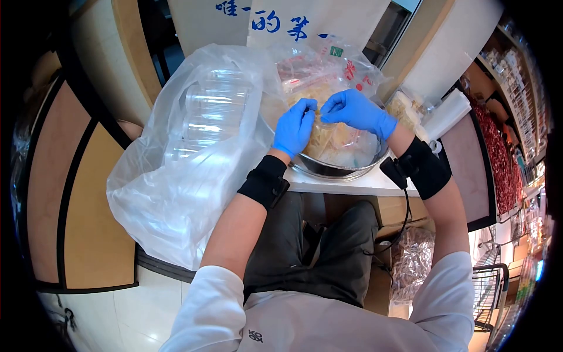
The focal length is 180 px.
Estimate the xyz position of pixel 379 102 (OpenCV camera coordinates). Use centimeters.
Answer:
(35.2, -26.8, 56.2)

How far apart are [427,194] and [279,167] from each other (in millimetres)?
293

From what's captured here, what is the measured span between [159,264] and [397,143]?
3.747ft

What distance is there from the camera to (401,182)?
31.1 centimetres

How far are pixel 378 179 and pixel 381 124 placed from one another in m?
0.298

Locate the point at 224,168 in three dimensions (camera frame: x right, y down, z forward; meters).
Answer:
(-0.099, -0.010, 0.280)

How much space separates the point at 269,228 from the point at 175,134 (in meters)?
0.349

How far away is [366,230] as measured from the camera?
52.4cm

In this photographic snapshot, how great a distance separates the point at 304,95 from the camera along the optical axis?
0.513m

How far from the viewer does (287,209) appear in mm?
508

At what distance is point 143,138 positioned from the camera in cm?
33.0

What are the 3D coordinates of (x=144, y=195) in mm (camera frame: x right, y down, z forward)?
(-205, 31, 202)

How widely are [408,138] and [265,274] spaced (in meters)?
0.457

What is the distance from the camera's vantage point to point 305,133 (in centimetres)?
34.0

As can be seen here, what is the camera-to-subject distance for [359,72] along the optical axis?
49.4 cm

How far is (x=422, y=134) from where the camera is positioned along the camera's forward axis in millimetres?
429

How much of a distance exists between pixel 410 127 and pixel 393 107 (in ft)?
0.361

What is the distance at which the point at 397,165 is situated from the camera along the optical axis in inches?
11.80
